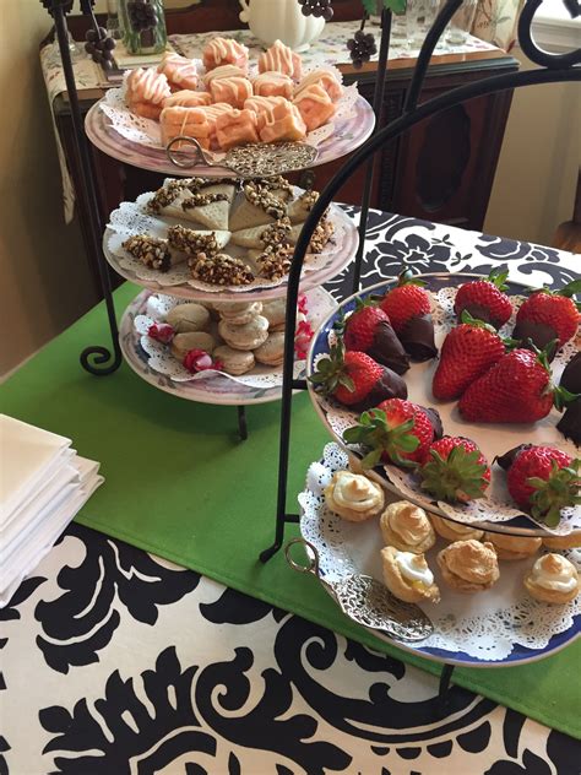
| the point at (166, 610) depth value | 32.5 in |
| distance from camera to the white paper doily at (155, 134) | 35.7 in |
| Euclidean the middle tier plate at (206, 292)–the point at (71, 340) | 9.9 in |
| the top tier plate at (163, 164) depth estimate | 33.9 in |
